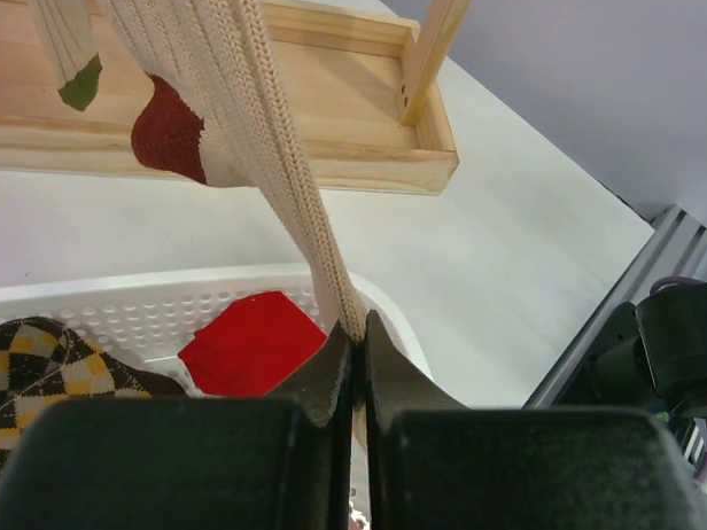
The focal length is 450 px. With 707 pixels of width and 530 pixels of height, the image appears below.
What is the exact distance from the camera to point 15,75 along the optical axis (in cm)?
43.3

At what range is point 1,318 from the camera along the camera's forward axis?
10.36 inches

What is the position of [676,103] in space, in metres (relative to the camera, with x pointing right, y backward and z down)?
(0.380, -0.515, -0.190)

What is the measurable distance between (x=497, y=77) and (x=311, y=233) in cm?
64.4

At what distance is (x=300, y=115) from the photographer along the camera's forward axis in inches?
19.43

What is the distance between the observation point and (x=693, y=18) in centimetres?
46.5

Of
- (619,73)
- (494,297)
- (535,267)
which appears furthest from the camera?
(619,73)

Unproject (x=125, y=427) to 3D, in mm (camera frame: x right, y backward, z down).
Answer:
(-17, -34, 12)

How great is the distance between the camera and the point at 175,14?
0.10 m

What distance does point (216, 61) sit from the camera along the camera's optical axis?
96 mm

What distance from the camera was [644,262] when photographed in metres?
0.51

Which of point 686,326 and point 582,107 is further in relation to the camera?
point 582,107

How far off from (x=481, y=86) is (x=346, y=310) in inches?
22.94

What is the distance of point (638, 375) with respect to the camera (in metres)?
0.35

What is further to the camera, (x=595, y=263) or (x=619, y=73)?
(x=619, y=73)

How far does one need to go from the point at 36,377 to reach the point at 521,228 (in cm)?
45.3

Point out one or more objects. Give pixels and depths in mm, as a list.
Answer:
- red sock [247,343]: 302 mm

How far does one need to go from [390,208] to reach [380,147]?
0.215ft
